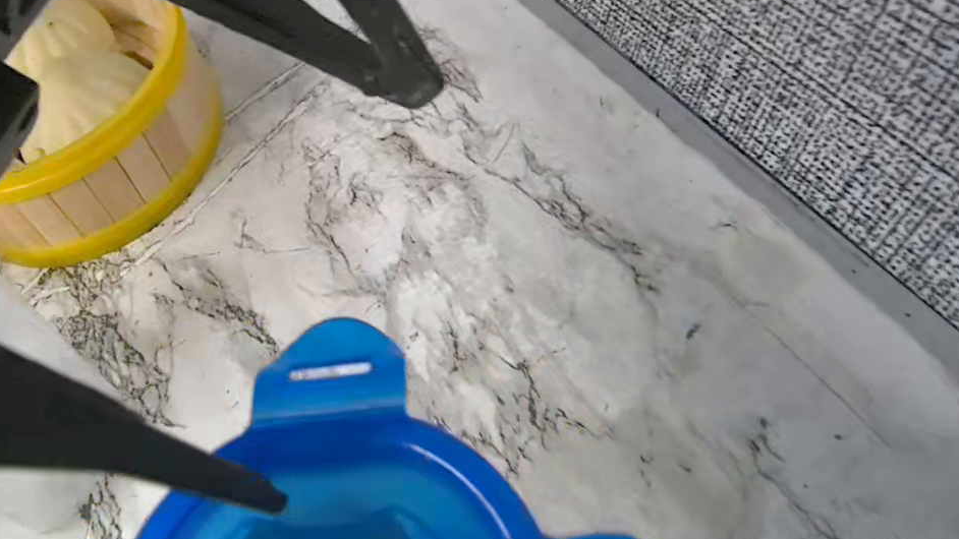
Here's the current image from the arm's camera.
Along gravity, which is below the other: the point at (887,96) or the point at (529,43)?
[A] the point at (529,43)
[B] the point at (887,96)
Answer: A
